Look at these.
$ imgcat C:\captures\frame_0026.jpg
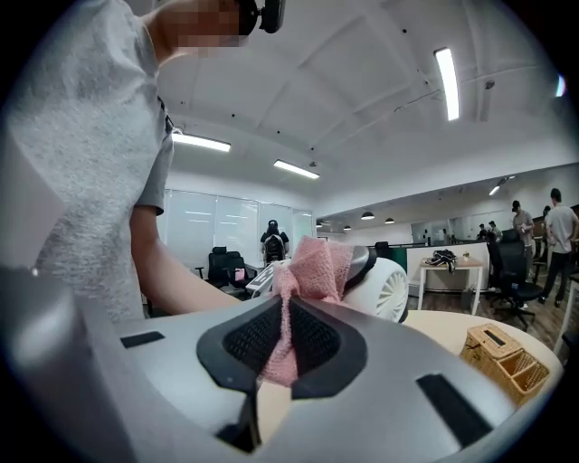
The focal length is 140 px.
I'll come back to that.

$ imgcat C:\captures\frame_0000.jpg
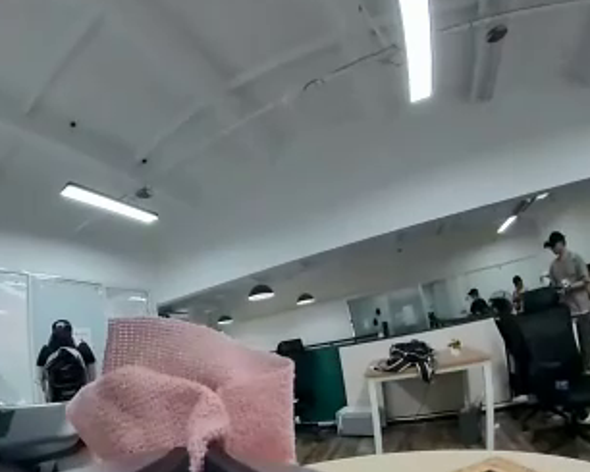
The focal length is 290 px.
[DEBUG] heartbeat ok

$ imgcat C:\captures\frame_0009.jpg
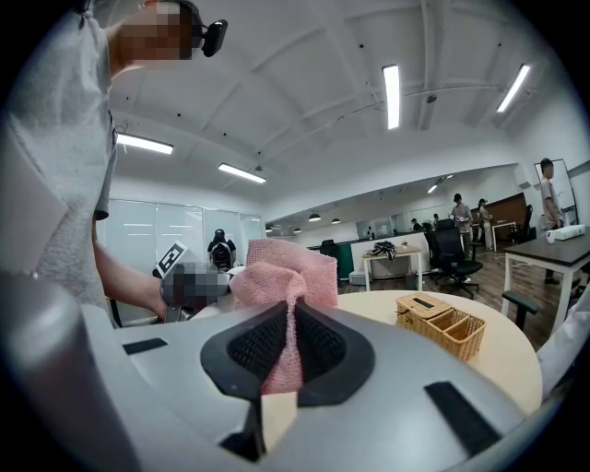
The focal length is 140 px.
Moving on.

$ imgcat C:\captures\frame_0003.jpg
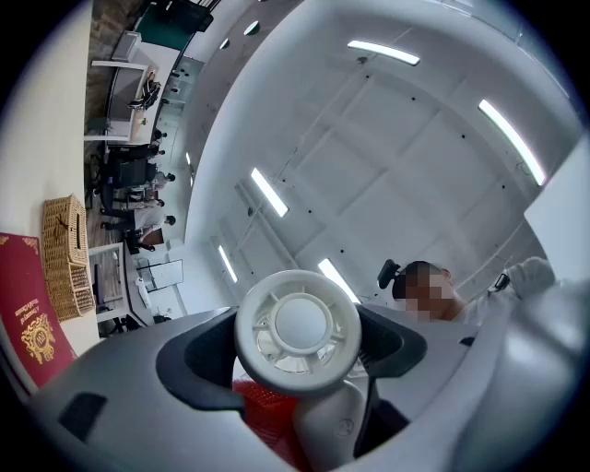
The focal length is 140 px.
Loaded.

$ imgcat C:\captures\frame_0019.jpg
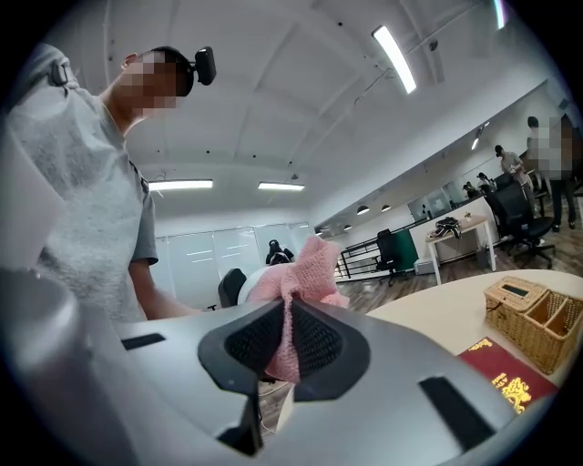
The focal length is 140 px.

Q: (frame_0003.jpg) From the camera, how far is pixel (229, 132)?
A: Approximately 2.57 m
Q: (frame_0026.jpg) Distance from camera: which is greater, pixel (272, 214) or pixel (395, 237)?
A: Pixel (395, 237)
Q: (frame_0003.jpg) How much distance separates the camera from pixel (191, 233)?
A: Approximately 4.11 m
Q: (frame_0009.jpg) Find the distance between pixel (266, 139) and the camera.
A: Approximately 3.02 m
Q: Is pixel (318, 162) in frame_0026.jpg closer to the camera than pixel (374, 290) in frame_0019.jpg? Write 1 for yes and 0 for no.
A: 0
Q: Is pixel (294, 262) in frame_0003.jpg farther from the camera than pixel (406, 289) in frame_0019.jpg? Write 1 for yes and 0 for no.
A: 1
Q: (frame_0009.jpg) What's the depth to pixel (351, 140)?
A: Approximately 3.24 m
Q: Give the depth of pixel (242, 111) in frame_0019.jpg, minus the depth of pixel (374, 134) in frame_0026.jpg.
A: -0.66 m
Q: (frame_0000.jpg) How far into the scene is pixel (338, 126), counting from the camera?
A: Approximately 4.07 m
